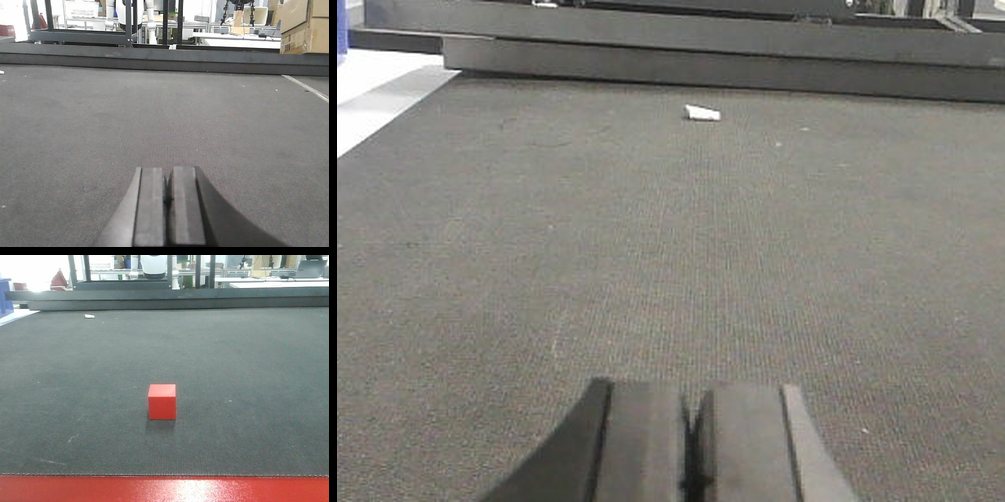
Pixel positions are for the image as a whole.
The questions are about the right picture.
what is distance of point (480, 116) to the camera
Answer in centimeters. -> 83 centimeters
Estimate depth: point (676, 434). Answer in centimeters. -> 10 centimeters
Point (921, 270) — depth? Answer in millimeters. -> 525 millimeters
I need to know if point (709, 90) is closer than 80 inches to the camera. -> Yes
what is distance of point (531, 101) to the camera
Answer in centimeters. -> 88 centimeters
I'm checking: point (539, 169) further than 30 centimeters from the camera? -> Yes
